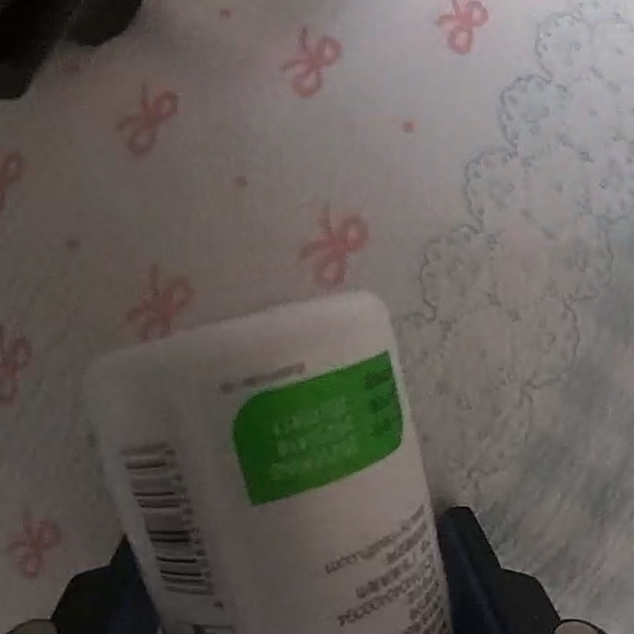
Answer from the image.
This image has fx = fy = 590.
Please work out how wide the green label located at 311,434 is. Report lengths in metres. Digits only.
0.014
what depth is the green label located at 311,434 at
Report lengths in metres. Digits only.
0.076
